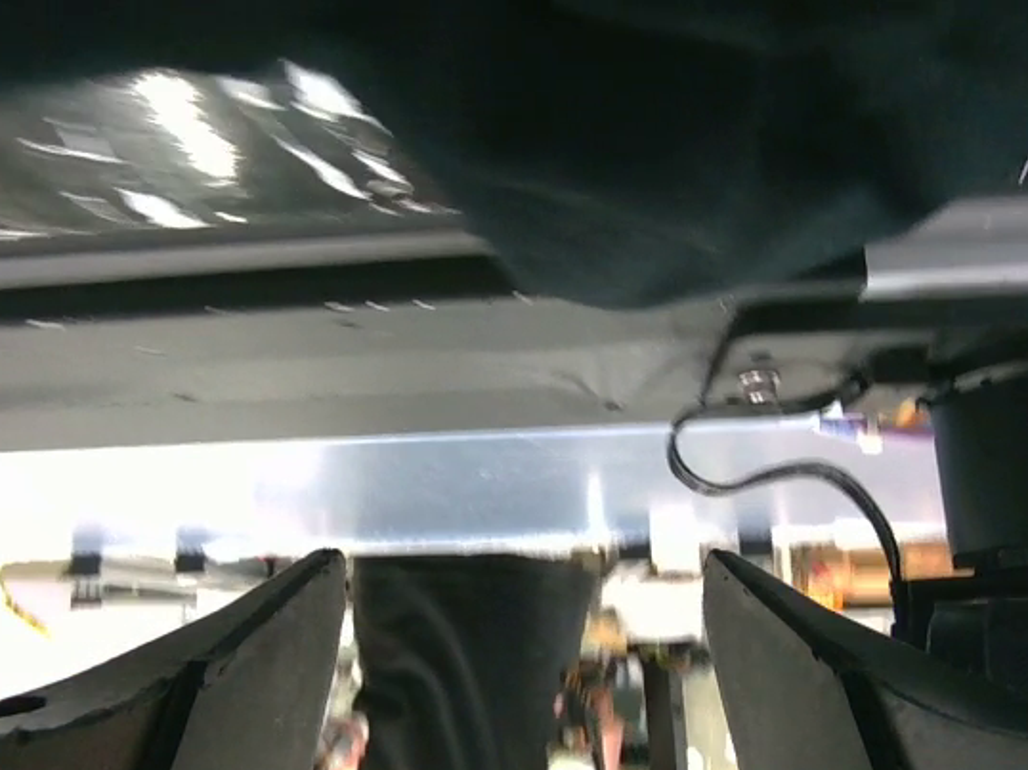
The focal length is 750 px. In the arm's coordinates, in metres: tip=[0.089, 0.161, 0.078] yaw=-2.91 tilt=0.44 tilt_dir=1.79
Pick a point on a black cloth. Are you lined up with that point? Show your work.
Black cloth: at (646, 151)
Spot straight below the gripper: (521, 226)
Gap right in the picture ≈ 0.015 m
Gap up in the picture ≈ 0.074 m
Picture right, in the arm's axes = (cos(yaw), sin(yaw)) = (cos(-2.91), sin(-2.91)) = (-0.973, -0.230)
Picture up, in the arm's axes = (-sin(yaw), cos(yaw)) = (0.230, -0.973)
Move = gap right × picture right + gap up × picture up = 0.015 × (-0.973, -0.230) + 0.074 × (0.230, -0.973) = (0.002, -0.075) m
New position = tip + move = (0.089, 0.161) + (0.002, -0.075) = (0.091, 0.086) m
Distance to move = √(0.002² + (-0.075)²) = 0.075 m
Lined up (within 0.02 m)? 0.075 ≥ 0.02, so no
